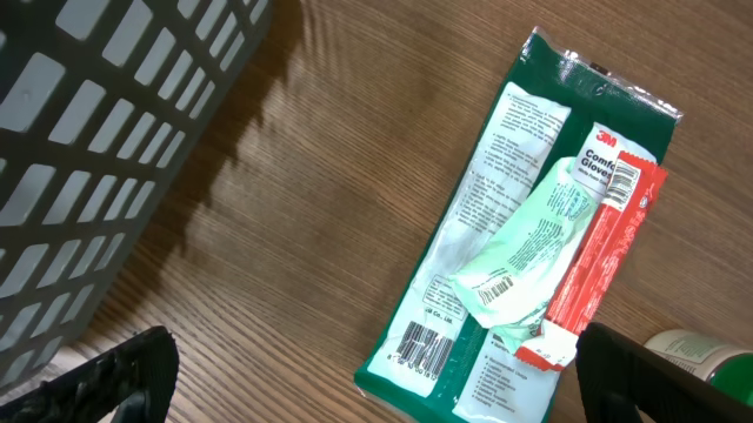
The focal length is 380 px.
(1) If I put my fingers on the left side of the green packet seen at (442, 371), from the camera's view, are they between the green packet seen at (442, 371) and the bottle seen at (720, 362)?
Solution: no
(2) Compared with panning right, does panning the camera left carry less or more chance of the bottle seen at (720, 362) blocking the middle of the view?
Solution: less
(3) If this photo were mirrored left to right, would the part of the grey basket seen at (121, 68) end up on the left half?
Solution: no
